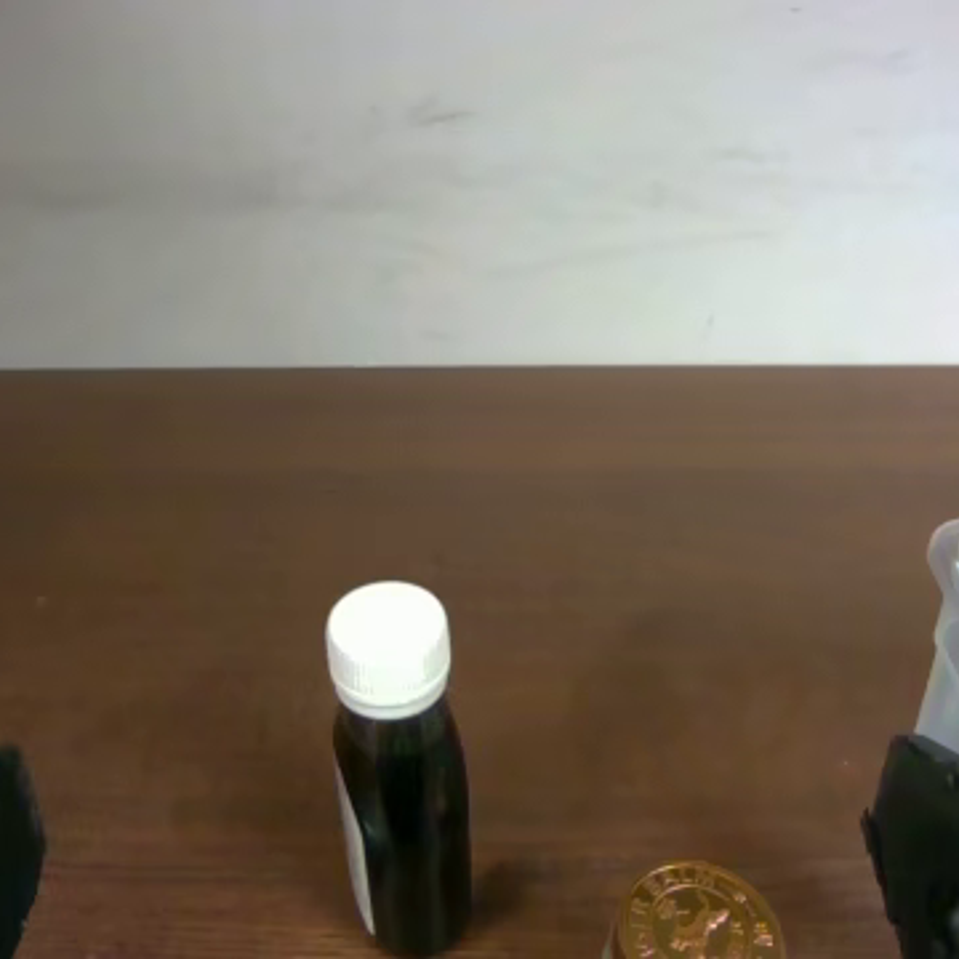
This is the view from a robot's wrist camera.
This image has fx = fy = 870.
Question: What do the fingertips have to move, sideways, up/down and forward/back, to reach the gold-lidded jar (meters)? Roughly is fine.
Answer: right by 0.06 meters, down by 0.11 meters, forward by 0.07 meters

Question: Along the gripper's pointing direction, how far is the fingertip plane from the dark bottle (meters)? Roughly is fine.
Answer: around 0.09 meters

Question: For alignment with the dark bottle, would you move the gripper left or right?
Answer: left

